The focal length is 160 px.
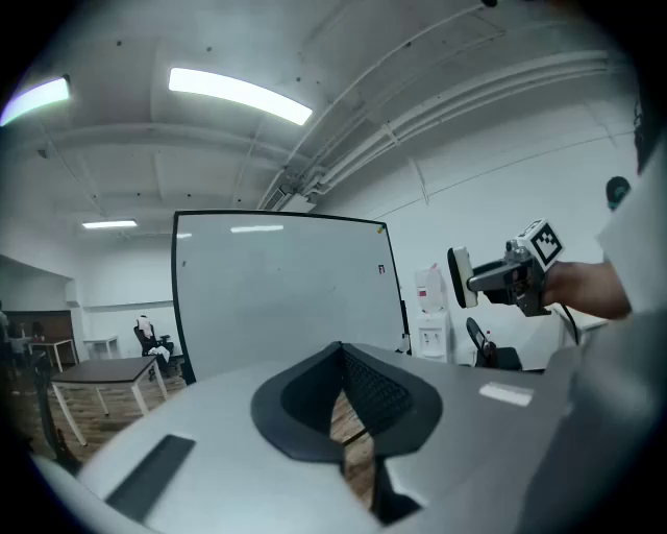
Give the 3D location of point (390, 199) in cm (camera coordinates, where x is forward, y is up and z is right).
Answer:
(200.6, 89.7, 74.9)

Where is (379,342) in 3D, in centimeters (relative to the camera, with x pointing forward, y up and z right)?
(89.7, -47.9, 27.3)

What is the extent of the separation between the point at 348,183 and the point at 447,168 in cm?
159.7

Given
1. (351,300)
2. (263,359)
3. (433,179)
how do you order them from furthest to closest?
1. (433,179)
2. (351,300)
3. (263,359)

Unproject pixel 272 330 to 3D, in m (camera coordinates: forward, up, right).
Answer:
(0.609, -0.273, -0.264)

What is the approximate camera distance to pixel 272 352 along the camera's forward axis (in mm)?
588

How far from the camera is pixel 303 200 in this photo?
2756mm

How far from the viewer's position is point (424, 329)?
144.5cm

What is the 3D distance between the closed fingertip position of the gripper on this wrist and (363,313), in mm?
805

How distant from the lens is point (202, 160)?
6.200ft

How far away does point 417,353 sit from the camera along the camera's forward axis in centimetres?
150.8

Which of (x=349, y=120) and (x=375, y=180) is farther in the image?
(x=375, y=180)

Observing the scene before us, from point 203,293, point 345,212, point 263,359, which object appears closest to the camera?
point 203,293

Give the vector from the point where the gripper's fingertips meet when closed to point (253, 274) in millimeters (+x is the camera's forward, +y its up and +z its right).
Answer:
(500, 13, -347)

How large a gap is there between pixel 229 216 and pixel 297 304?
489 mm

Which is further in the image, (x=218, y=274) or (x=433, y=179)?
(x=433, y=179)

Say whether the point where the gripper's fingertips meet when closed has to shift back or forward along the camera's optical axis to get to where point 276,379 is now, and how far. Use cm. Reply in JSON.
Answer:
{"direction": "back", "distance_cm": 4.5}

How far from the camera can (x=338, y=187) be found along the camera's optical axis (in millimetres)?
2749

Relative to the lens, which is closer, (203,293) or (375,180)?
(203,293)

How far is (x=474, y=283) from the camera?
0.216m

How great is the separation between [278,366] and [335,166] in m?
2.220

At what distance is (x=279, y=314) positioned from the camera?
2.092ft

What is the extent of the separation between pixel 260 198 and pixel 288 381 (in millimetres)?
4150

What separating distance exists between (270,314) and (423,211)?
1.892 meters

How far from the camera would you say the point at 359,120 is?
1.607 metres

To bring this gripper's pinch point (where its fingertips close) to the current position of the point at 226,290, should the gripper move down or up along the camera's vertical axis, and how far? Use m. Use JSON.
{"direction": "down", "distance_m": 0.046}

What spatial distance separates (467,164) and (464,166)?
4.3 centimetres
